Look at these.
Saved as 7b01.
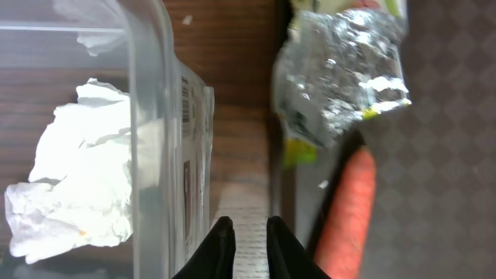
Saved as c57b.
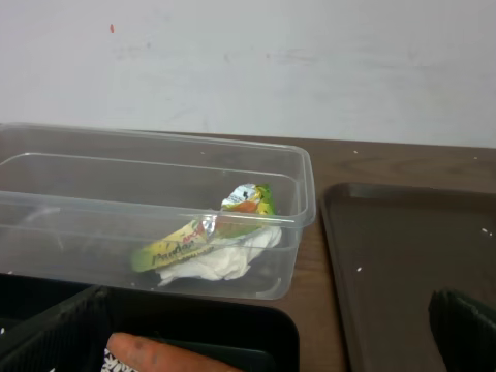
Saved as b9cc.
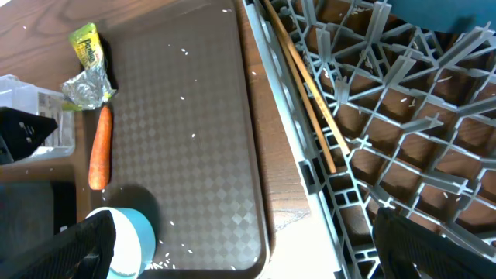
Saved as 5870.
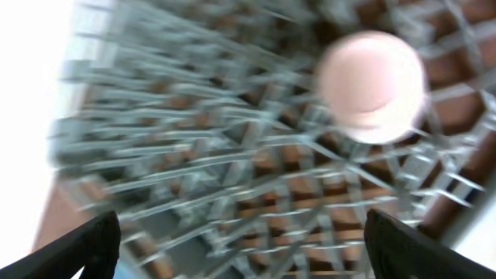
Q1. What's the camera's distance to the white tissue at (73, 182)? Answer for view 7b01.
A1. Roughly 145 millimeters

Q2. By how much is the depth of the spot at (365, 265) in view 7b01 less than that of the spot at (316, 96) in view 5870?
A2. 99 millimeters

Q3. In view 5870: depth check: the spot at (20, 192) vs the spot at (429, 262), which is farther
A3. The spot at (20, 192)

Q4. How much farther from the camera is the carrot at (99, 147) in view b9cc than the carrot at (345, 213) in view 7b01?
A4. 270 millimeters

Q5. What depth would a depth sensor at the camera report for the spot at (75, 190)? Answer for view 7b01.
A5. Roughly 145 millimeters

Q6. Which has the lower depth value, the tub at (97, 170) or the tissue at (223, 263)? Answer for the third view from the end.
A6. The tissue

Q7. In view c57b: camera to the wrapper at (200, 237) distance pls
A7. Roughly 254 millimeters

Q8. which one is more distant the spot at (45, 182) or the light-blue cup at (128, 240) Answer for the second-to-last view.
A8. The spot at (45, 182)

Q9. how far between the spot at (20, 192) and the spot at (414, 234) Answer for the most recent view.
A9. Roughly 734 millimeters

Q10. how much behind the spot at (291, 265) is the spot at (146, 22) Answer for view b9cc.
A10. Roughly 96 millimeters

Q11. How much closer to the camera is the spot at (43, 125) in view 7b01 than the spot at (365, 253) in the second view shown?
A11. 190 millimeters

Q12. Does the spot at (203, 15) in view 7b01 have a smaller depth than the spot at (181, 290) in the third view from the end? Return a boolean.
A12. True

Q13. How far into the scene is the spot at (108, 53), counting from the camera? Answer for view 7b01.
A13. Roughly 154 millimeters

